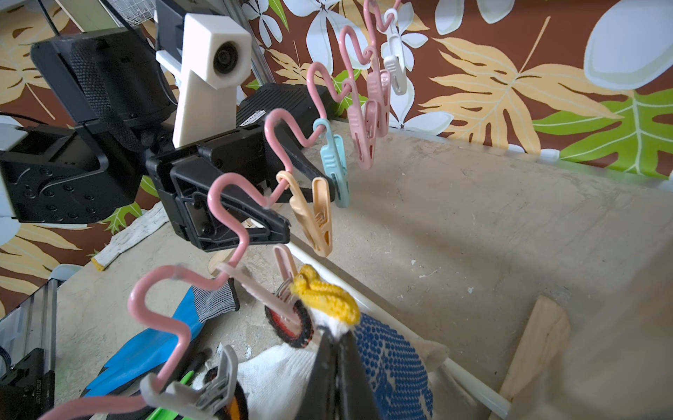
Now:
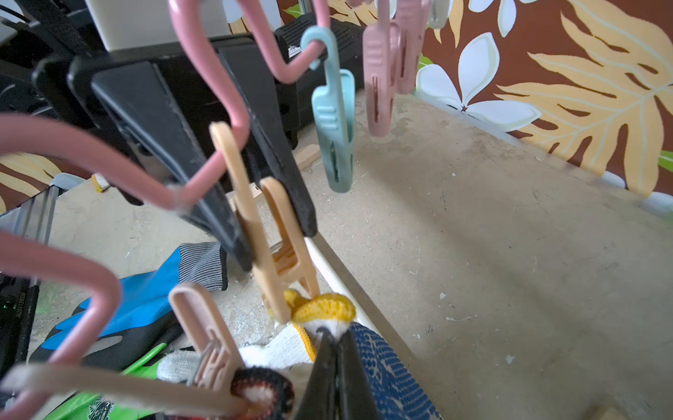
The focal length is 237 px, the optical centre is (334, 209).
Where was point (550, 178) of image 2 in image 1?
[471, 158]
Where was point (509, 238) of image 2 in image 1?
[452, 207]
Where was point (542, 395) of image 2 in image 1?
[497, 306]
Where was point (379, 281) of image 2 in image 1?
[363, 267]
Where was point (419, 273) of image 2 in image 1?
[393, 251]
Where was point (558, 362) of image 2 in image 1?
[503, 280]
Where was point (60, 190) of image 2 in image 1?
[58, 282]
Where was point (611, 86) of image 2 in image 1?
[486, 87]
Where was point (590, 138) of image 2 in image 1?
[489, 124]
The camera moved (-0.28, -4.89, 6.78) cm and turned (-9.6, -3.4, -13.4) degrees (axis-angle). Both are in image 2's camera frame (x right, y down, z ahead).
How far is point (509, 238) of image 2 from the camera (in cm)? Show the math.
Match in image 1: (452, 207)
Lens distortion: small
Without the rotation = (452, 207) rotated by (9.6, 3.4, 13.4) degrees = (473, 197)
Shift in y = 197 - 238 = -41 px
Pixels from centre = 197 - 209 = -12 px
Depth = (focal length · move down - pixels from centre · move ahead) / shift = (237 · (-4.89) - (-12) · 6.78) / (-41) = (-1158.93 - (-81.36)) / (-41) = -1077.57 / (-41) = 26.3 cm
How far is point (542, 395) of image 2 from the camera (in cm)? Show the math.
Match in image 1: (497, 306)
Lens distortion: small, but non-square pixels can throw off triangulation
Depth ≈ 19.8 cm
